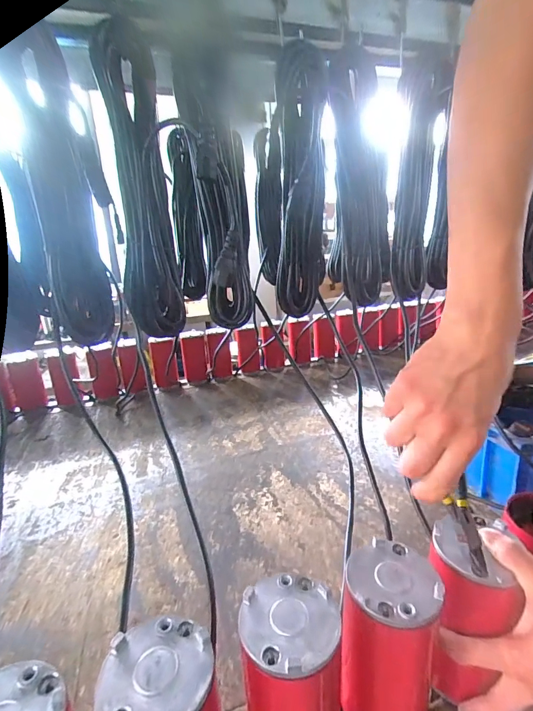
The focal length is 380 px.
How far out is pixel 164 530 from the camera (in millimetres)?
630

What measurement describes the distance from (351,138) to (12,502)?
0.889 metres

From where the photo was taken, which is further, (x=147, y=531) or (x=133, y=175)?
(x=147, y=531)

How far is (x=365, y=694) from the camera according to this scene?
369mm

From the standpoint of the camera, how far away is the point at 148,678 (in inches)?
9.84

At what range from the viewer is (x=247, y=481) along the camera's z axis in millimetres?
734

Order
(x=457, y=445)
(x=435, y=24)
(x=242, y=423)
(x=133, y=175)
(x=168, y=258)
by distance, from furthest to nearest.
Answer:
(x=242, y=423) > (x=435, y=24) > (x=168, y=258) > (x=133, y=175) > (x=457, y=445)

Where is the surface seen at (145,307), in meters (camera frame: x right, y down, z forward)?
(-0.166, -0.065, 0.522)

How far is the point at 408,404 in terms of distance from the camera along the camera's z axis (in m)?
0.314

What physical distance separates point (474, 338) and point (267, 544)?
0.440 meters

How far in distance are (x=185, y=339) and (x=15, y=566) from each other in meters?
0.809

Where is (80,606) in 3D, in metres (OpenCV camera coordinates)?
(-0.246, 0.333, 0.503)

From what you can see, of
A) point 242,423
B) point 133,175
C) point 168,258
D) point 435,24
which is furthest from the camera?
point 242,423

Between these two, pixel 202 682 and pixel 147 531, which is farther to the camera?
pixel 147 531

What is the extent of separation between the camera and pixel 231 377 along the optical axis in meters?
1.333

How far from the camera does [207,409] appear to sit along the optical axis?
1080 mm

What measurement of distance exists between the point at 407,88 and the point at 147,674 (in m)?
0.758

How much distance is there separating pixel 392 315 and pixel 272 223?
0.786 meters

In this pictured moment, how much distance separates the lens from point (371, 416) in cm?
97.5

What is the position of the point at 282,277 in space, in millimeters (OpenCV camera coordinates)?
(24, -122, 589)

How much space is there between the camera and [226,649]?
43.3cm

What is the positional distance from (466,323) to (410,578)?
8.35 inches

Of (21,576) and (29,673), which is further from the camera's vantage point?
(21,576)
